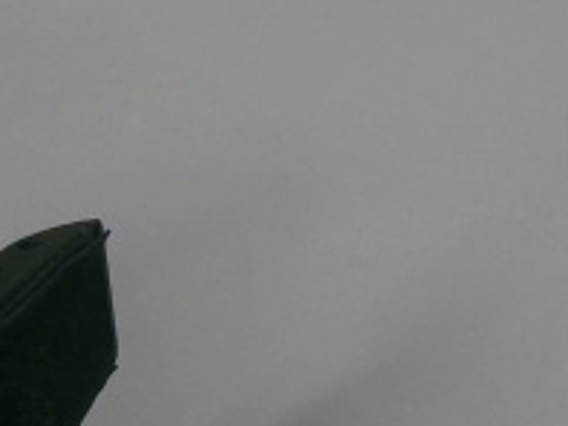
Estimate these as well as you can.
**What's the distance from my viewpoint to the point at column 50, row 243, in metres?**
0.084

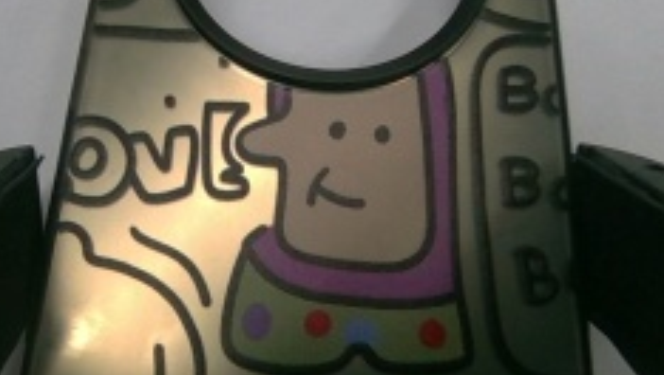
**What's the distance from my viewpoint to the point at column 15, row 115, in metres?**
0.101

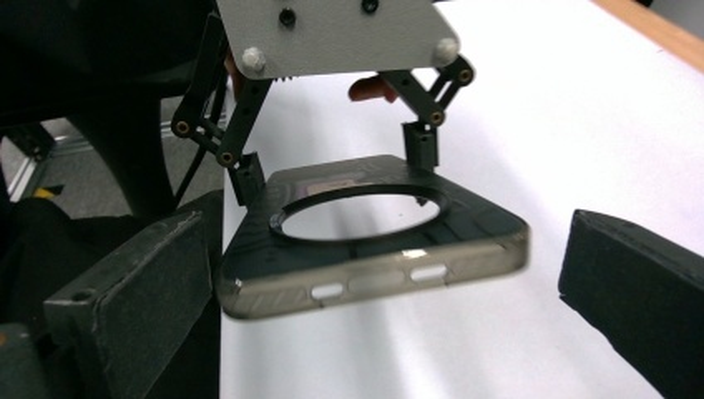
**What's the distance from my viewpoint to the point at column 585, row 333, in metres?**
0.215

